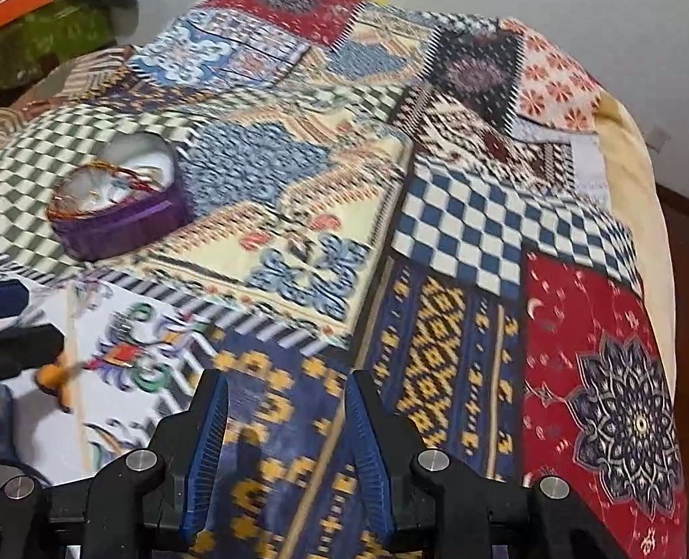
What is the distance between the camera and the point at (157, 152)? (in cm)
25.8 centimeters
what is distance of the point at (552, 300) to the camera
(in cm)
23.4 centimeters
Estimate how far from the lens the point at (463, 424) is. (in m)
0.174 meters
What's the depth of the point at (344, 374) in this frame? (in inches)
6.8 inches
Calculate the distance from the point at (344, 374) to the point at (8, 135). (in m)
0.978 meters
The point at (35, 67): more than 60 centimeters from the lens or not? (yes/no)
yes
